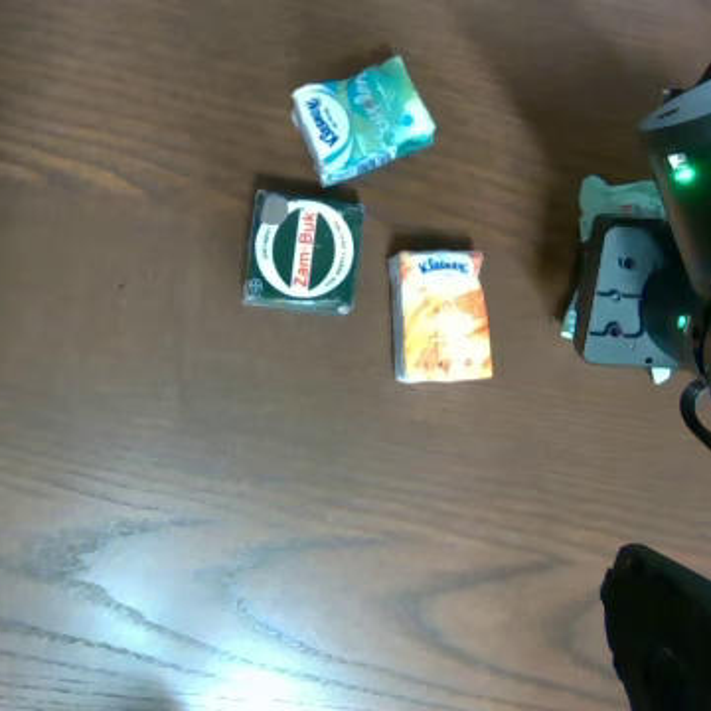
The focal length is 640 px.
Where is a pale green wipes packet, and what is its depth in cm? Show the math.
Position in the image: (360, 117)
Opposite edges: (307, 141), (417, 94)
Span in the image = sqrt((417 - 307)^2 + (141 - 94)^2) = 120 px
True span: about 6.9 cm
Depth = focal length * true span / span in the image = 640 * 6.9 / 120 = 36.8 cm
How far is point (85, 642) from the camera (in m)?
0.36
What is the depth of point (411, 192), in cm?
39.4
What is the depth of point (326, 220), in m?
0.36
